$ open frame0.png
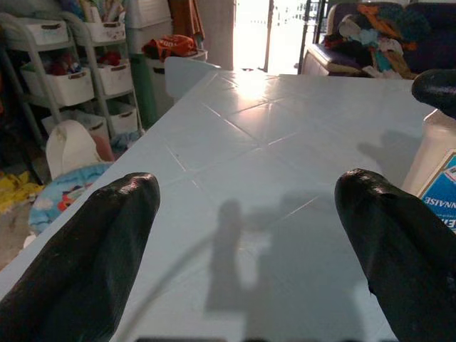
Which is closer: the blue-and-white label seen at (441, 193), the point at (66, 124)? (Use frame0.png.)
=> The blue-and-white label seen at (441, 193)
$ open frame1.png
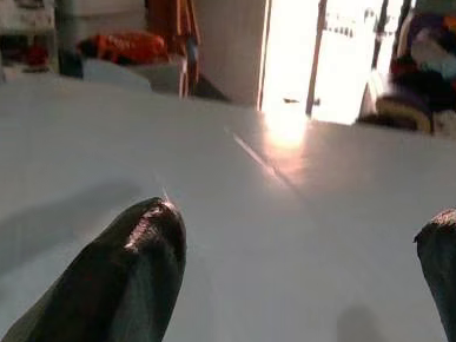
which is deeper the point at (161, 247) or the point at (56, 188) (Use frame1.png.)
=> The point at (56, 188)
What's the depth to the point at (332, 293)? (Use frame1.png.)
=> 30.3 cm
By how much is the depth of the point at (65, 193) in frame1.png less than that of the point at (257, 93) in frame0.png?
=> 13.6 cm
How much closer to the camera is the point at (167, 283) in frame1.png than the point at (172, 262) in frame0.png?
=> 12.6 cm
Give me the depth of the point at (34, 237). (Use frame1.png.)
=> 34.7 cm
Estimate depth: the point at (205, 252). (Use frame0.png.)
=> 22.1 cm
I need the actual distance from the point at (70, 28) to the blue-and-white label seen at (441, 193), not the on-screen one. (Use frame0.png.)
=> 158.8 cm
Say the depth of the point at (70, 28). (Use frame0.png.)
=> 133.8 cm
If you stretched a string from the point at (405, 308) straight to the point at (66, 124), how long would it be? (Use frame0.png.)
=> 139.1 cm
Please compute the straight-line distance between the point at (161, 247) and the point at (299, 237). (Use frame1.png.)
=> 29.7 cm
